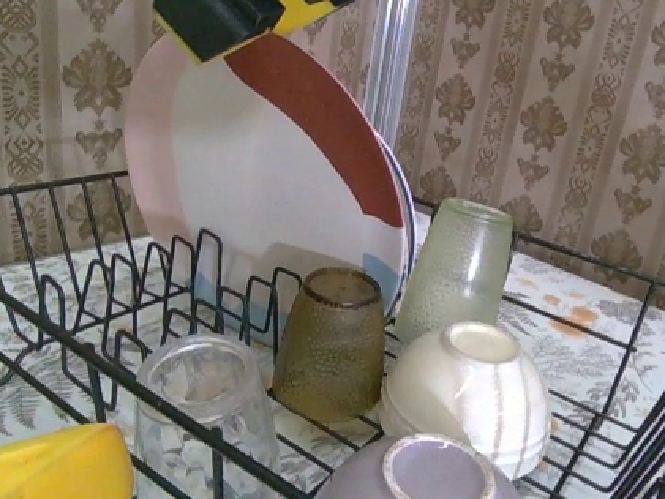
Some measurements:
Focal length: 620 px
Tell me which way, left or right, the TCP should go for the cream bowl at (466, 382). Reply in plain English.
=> Going by the photo, right.
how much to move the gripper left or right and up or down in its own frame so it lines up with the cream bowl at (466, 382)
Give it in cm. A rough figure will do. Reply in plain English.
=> Shift 2 cm right and 17 cm down.
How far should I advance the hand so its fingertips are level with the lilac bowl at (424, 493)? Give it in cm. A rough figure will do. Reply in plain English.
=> Around 12 cm forward.
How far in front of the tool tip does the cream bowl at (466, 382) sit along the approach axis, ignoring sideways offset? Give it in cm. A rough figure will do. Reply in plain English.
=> I'd say 22 cm.
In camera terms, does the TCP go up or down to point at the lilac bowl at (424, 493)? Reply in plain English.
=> The gripper should go down.
